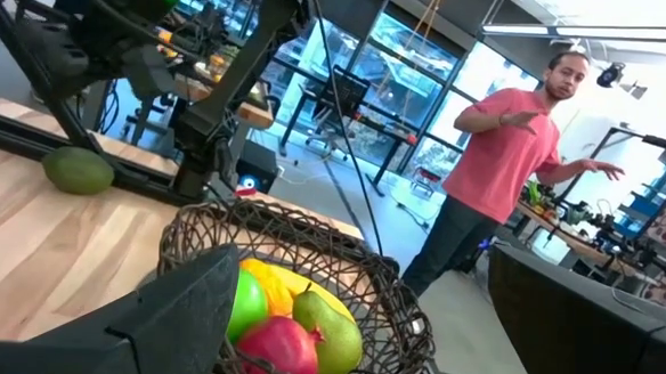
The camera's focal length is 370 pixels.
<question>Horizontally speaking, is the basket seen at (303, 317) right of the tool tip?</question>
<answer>no</answer>
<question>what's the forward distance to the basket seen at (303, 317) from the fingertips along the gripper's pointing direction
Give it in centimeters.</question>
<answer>22.3 centimeters</answer>
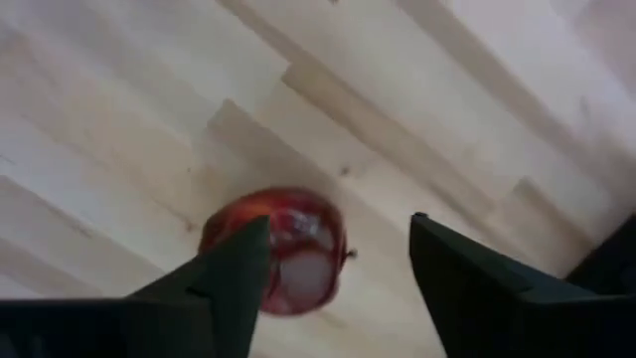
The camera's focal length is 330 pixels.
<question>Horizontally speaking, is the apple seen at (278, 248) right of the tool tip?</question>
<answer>no</answer>
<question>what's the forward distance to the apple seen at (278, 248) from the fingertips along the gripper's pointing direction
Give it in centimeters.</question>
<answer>5.1 centimeters</answer>
